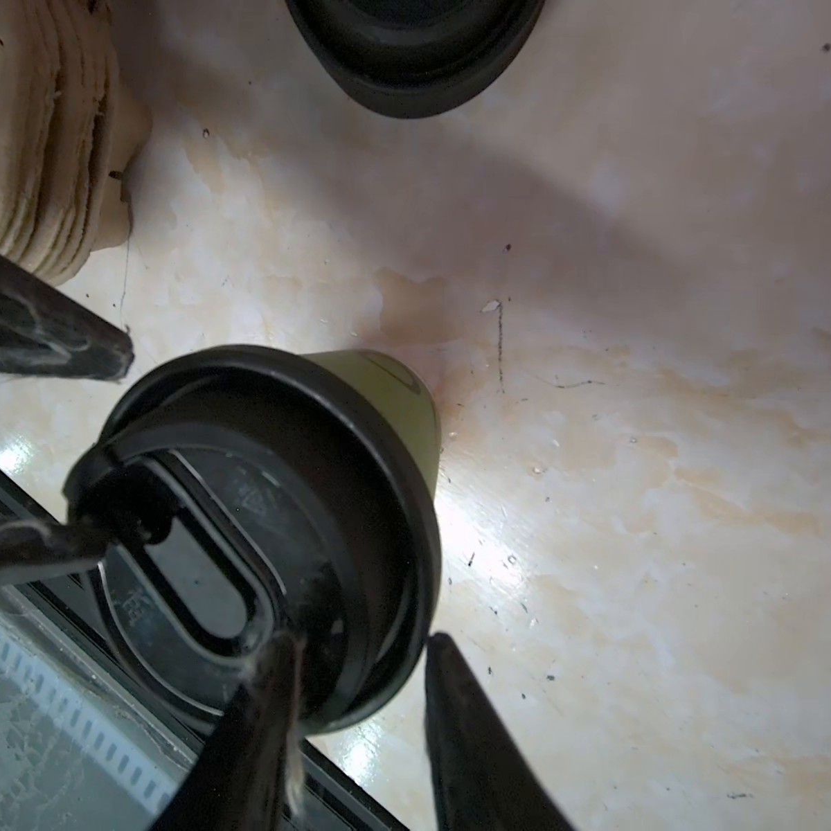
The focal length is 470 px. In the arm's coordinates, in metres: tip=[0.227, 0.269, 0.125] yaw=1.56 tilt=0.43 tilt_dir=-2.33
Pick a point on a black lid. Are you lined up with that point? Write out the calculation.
Black lid: at (409, 56)
Spot straight below the gripper: (350, 659)
Offset right in the picture ≈ -0.006 m (measured in the arm's xy plane; from this camera angle, the point appears right of the landing spot)
Offset up in the picture ≈ 0.137 m
Picture right, in the arm's axes = (cos(yaw), sin(yaw)) = (cos(1.56), sin(1.56)) = (0.011, 1.000)
Picture up, in the arm's axes = (-sin(yaw), cos(yaw)) = (-1.000, 0.011)
Move = offset right × picture right + offset up × picture up = -0.006 × (0.011, 1.000) + 0.137 × (-1.000, 0.011) = (-0.137, -0.004) m
Target = tip + move = (0.227, 0.269) + (-0.137, -0.004) = (0.090, 0.265) m
Length of the move = √((-0.137)² + (-0.004)²) = 0.137 m
Lined up (within 0.02 m)? 0.137 ≥ 0.02, so no
